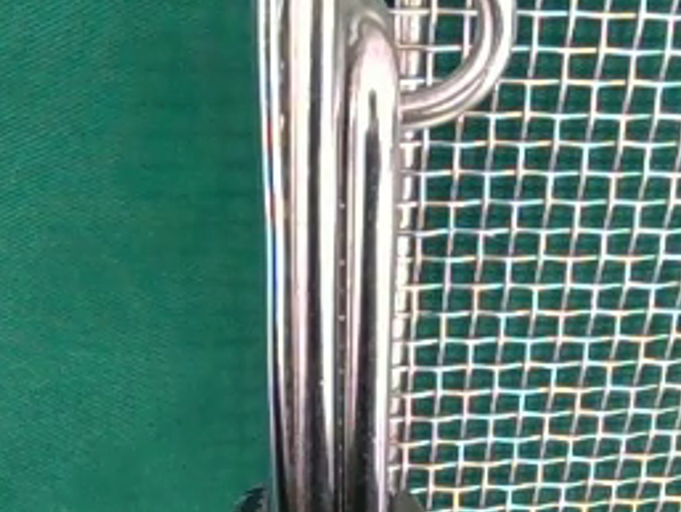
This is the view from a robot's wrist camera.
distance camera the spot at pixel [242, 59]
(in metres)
0.154m.

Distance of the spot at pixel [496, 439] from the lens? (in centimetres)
19.0cm.

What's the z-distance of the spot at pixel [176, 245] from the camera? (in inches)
6.5in.

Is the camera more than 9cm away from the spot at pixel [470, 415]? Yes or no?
Yes.

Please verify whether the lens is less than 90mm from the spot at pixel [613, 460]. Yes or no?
No.

